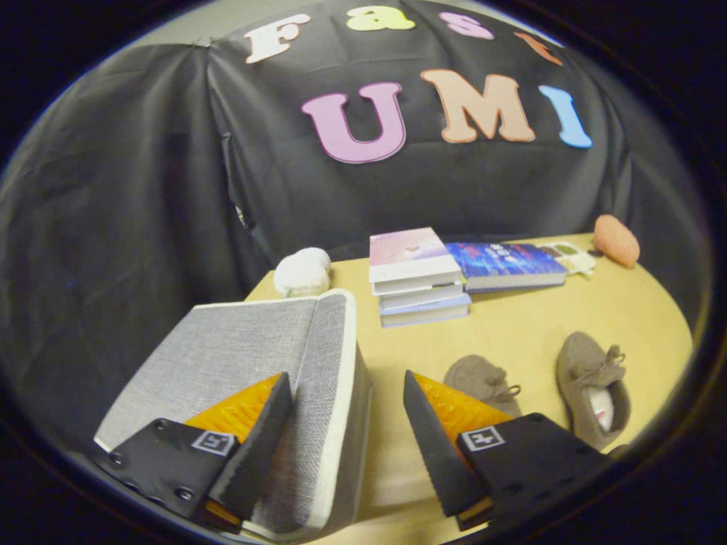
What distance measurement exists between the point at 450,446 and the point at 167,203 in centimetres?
77.1

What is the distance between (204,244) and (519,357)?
0.836 meters

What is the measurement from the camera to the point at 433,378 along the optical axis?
32.3 centimetres

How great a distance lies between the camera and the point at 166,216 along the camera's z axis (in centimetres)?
49.6

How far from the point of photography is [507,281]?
17.22 inches

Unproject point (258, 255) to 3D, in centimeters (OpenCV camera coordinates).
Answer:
(-38.9, -7.6, 86.7)

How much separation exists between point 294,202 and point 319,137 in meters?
0.277

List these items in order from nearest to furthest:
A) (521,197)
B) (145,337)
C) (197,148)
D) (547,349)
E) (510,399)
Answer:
(510,399), (547,349), (145,337), (197,148), (521,197)

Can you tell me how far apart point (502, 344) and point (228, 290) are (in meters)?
0.768

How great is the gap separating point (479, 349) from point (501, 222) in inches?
24.44

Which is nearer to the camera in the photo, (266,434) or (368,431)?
(266,434)

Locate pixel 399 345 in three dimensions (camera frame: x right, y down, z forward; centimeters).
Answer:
(6.2, 14.2, 40.3)

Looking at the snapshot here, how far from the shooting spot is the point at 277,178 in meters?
0.769

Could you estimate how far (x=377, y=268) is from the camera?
1.565 feet

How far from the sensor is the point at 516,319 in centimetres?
39.2

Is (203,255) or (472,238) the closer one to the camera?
(203,255)

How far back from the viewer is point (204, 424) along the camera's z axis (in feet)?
0.228

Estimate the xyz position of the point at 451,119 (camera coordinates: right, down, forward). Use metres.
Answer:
(0.282, -0.554, 0.600)

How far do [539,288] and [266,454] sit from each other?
57.6 cm

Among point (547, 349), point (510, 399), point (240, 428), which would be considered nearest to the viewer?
point (240, 428)

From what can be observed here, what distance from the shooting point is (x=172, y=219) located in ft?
1.705

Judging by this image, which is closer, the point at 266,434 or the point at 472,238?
the point at 266,434

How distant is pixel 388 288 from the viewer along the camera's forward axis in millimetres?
433
